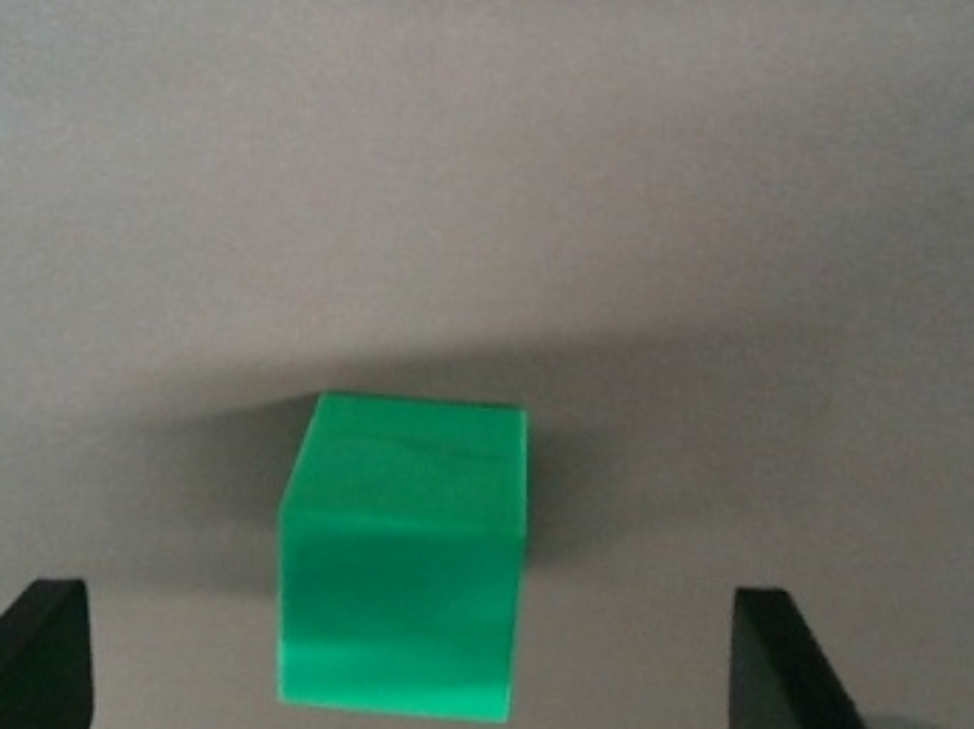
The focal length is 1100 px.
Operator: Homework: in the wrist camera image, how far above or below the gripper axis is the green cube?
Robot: up by 2.2 cm
